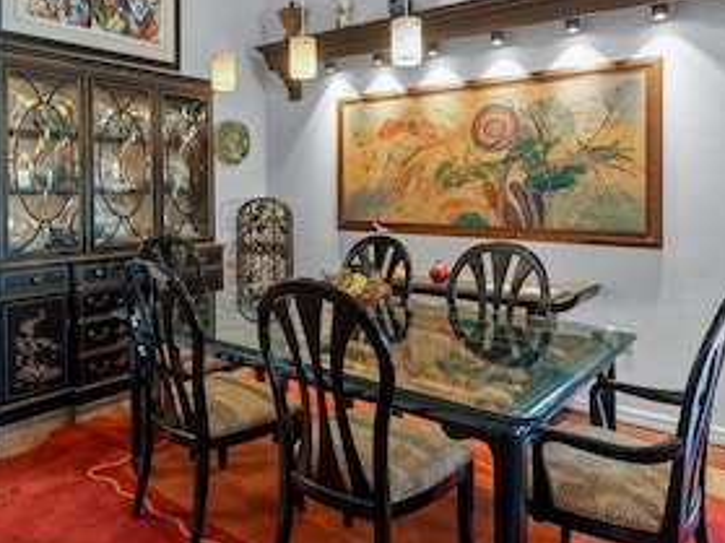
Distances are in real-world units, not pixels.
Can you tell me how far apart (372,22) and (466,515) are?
3.07 metres

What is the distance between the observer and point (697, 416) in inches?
66.7

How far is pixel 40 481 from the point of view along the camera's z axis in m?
2.79

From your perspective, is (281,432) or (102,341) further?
(102,341)

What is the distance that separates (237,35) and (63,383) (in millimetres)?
2869

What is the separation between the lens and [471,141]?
387 centimetres

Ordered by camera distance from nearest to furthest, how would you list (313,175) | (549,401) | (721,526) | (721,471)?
(549,401) → (721,526) → (721,471) → (313,175)

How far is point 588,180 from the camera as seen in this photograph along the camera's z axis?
352cm

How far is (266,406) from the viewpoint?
2.45 m

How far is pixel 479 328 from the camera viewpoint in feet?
8.29

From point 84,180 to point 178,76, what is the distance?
92cm

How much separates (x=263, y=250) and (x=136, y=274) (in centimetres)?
242

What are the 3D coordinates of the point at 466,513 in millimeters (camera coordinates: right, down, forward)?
(329, 778, 2167)

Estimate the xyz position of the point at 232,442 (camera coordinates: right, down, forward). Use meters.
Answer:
(-0.49, 0.61, 2.32)

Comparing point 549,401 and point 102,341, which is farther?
point 102,341

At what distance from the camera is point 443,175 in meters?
4.01

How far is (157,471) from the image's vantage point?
9.53 ft

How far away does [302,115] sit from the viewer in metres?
4.65

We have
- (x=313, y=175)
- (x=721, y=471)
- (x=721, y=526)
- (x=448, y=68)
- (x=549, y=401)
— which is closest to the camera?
(x=549, y=401)

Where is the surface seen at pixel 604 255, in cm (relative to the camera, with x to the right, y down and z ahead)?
(132, -12, 354)

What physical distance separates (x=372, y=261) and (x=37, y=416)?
198 cm

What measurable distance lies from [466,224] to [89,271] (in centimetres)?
227

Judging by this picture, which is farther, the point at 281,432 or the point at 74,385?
the point at 74,385
